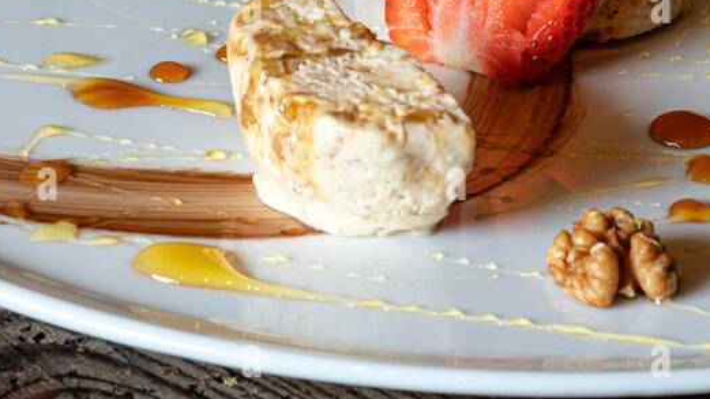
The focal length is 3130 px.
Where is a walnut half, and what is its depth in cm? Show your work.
Location: (612, 259)
Edge pixels: (551, 251), (677, 268)
Apparent span = √((677 − 551)² + (268 − 251)²) = 127 px
True span ≈ 2.2 cm
Distance = focal length × true span ÷ apparent span = 3130 × 2.2 ÷ 127 = 54.2 cm
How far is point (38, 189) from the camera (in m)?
0.569
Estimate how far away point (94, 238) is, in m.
0.556
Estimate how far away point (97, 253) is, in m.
0.552
